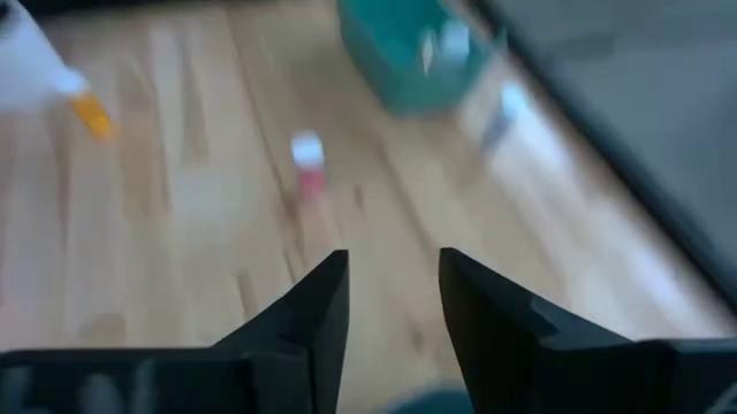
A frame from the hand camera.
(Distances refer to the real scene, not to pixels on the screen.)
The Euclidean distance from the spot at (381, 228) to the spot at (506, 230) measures twelve centimetres.
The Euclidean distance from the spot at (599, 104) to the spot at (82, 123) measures one hundred ninety-two centimetres.
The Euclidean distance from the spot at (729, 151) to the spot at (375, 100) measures one hundred ninety-three centimetres.
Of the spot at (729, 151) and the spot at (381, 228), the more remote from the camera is the spot at (729, 151).
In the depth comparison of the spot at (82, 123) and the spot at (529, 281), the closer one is the spot at (529, 281).
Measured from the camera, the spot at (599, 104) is one hundred sixty-nine centimetres away.
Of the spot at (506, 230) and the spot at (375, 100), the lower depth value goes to the spot at (506, 230).
